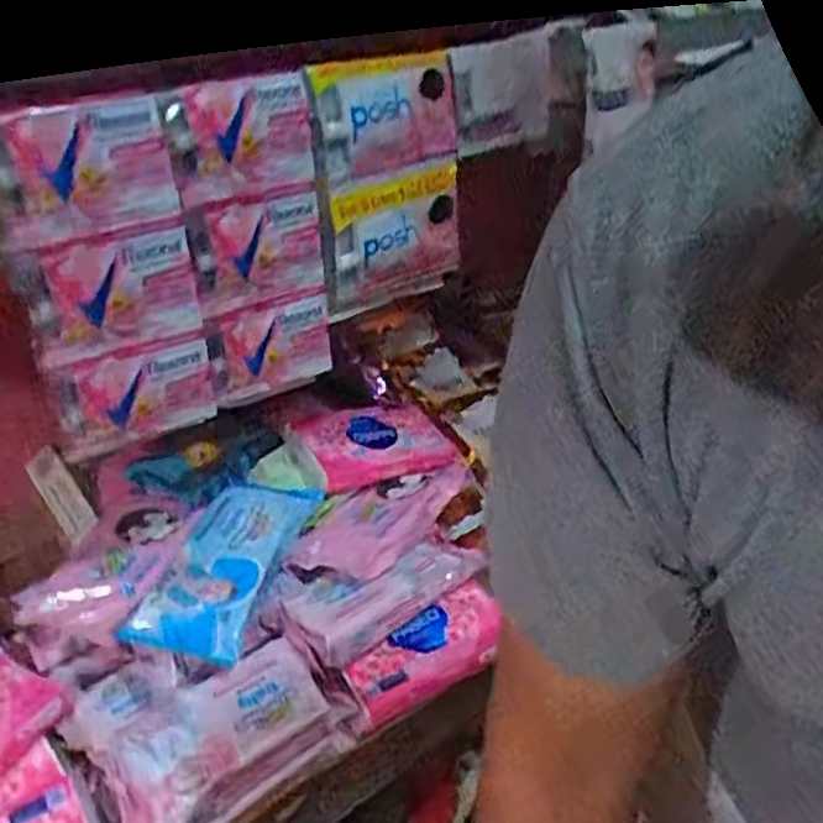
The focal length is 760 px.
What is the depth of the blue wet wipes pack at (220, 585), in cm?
69.5
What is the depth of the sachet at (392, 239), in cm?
65.4
